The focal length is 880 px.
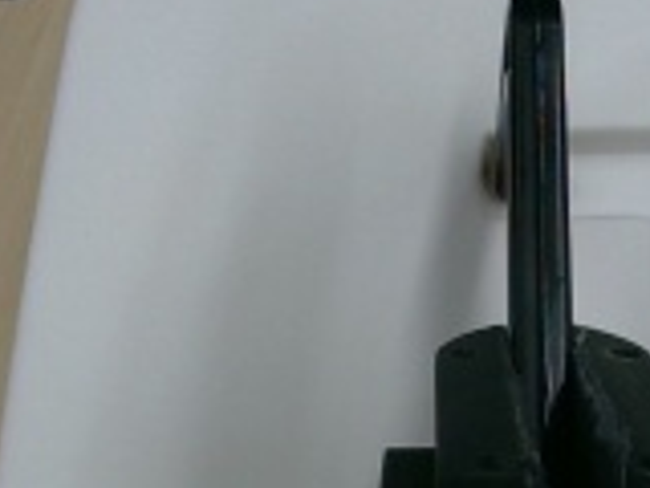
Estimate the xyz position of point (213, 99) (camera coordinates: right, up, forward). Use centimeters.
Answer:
(-2.6, 3.5, 22.7)

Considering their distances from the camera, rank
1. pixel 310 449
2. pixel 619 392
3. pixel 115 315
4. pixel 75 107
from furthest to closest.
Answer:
pixel 75 107
pixel 115 315
pixel 310 449
pixel 619 392

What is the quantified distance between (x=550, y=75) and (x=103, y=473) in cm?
12.7

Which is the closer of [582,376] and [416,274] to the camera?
[582,376]

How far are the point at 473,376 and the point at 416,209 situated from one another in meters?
0.105

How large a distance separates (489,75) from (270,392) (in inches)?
3.57

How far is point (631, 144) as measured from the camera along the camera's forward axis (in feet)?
0.662

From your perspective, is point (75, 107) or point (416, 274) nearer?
point (416, 274)

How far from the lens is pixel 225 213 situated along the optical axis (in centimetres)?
21.4

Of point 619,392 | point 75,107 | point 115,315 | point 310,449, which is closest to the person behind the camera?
point 619,392

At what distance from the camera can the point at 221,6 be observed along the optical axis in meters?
0.238

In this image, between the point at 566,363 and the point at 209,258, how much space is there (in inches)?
4.53

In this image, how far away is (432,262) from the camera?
197mm

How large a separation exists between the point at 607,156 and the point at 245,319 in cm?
9.2

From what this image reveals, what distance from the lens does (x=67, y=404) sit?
0.667 ft

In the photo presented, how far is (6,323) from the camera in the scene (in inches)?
17.94

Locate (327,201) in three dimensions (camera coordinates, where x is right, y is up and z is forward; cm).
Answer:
(0.1, 0.9, 20.9)

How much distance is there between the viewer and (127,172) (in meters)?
0.224

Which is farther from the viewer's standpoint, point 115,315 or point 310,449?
point 115,315

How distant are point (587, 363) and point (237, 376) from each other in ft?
0.350

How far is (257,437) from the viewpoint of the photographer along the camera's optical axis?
0.191 meters

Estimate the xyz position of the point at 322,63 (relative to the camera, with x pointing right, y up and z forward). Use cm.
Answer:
(0.1, 4.4, 22.4)

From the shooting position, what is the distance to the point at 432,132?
0.210m
